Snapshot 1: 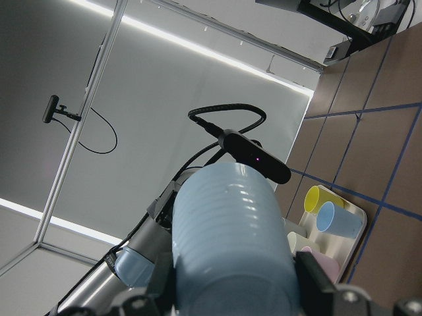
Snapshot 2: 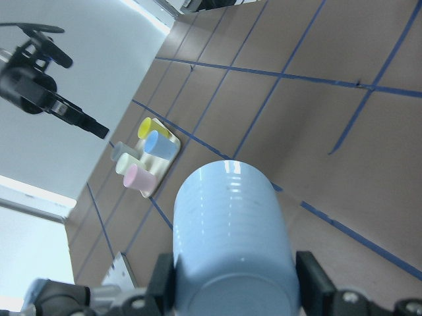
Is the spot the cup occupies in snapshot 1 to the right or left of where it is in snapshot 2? right
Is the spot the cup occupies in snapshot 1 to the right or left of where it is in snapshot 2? right
